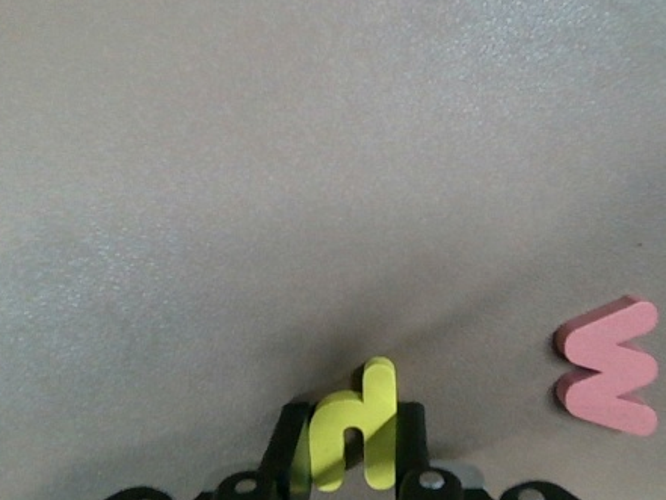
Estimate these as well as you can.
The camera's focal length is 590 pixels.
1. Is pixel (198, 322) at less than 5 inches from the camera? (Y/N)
N.
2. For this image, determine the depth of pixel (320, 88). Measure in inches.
5.8 inches.
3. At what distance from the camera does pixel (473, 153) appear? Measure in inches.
5.8 inches.
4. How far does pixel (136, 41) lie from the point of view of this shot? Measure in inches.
5.9 inches.
